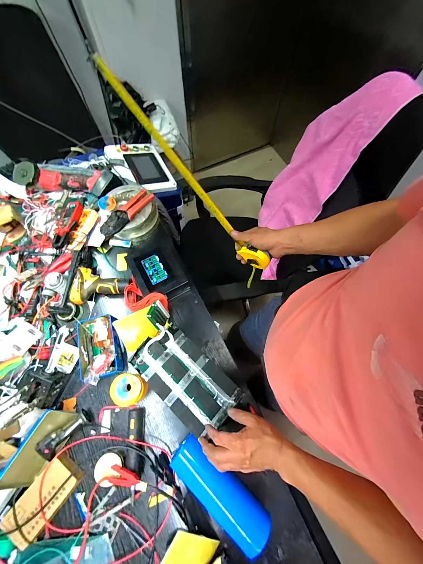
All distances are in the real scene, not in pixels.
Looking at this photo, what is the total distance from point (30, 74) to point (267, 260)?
5.308 ft

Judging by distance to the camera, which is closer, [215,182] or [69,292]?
[69,292]

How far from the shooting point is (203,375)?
55.9 centimetres

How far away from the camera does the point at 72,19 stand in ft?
3.777

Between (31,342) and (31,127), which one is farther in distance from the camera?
(31,127)

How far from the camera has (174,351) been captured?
1.904ft

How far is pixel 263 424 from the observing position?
444 mm

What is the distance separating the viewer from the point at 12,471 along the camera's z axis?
1.694 ft

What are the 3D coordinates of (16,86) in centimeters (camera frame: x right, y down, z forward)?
(-105.0, -105.0, 119.5)

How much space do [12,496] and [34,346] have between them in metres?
0.353

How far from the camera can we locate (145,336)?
697mm

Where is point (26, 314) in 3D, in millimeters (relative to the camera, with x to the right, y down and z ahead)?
(-577, 102, 693)

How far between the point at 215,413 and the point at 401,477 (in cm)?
40.8

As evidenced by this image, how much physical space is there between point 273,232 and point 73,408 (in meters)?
0.716

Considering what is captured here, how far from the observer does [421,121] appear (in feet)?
1.864

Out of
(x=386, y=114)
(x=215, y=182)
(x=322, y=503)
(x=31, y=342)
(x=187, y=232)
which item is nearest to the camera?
(x=322, y=503)

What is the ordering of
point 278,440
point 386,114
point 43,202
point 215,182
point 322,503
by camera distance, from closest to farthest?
point 322,503
point 278,440
point 386,114
point 43,202
point 215,182

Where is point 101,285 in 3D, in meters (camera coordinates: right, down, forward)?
(-0.349, 0.011, 0.705)

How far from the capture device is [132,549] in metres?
0.512

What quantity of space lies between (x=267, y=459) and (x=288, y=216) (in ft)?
2.820

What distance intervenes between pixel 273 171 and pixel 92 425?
216.5 cm

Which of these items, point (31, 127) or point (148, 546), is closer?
point (148, 546)

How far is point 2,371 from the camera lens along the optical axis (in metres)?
0.656
